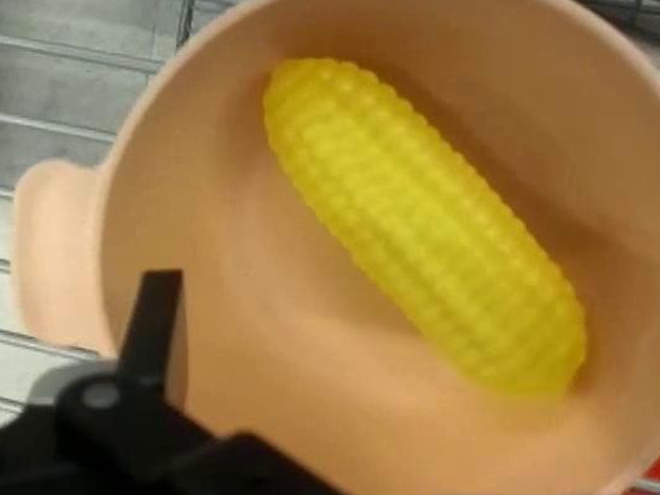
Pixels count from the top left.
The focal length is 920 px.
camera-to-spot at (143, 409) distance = 110 millimeters
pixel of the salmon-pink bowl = (214, 256)
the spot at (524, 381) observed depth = 197 millimeters
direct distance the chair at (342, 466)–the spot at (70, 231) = Not found
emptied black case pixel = Not in frame
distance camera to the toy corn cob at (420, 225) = 188 millimeters
